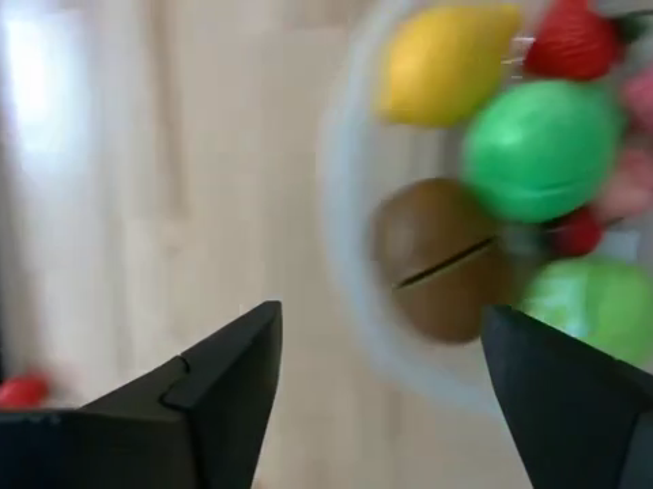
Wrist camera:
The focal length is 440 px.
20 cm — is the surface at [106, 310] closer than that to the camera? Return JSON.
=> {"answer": false}
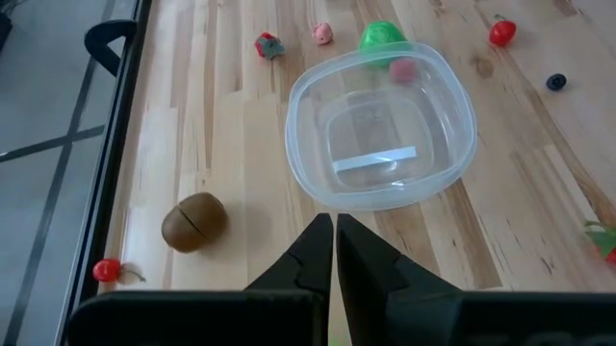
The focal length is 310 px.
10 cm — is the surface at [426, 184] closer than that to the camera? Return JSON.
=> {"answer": false}
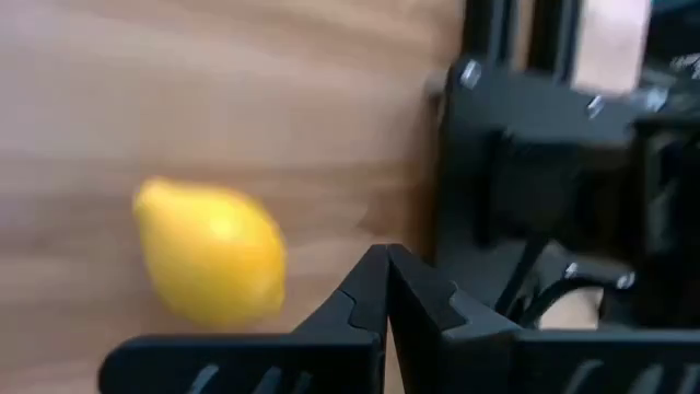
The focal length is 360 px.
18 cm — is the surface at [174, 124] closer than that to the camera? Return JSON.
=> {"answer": true}
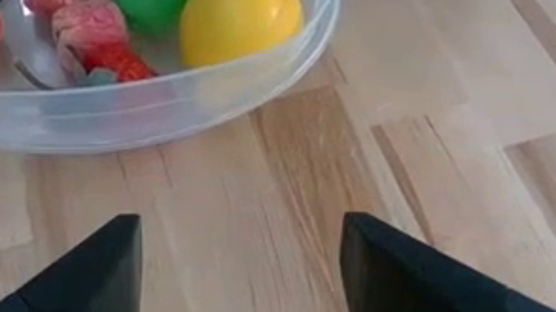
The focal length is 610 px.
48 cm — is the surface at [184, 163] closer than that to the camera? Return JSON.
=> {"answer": true}
